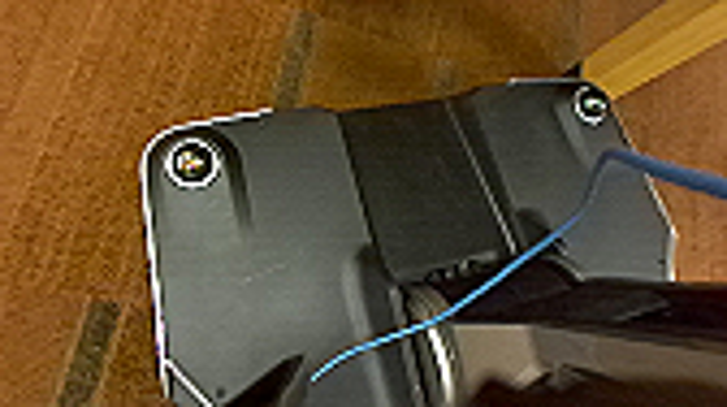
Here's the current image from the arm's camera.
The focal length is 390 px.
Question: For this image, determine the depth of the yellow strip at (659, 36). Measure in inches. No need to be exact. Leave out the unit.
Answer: 27

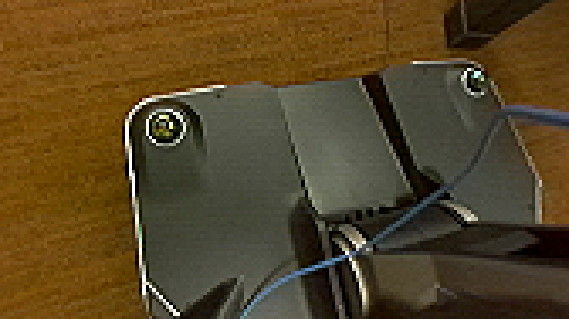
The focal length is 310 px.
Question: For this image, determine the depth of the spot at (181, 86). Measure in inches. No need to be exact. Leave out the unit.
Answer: 29

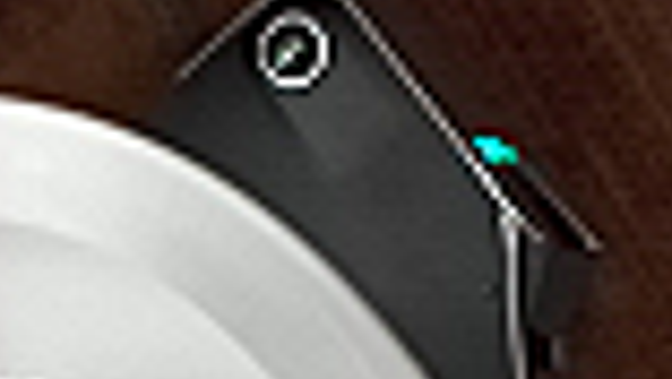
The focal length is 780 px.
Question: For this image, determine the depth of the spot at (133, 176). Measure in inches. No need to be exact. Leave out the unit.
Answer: 6

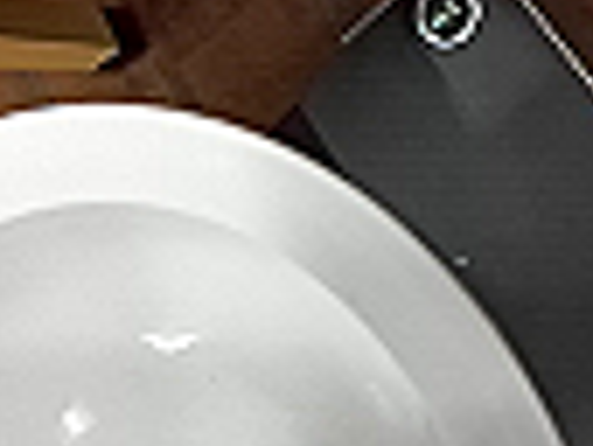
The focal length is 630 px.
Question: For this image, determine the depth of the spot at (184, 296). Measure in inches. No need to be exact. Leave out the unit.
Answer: 7

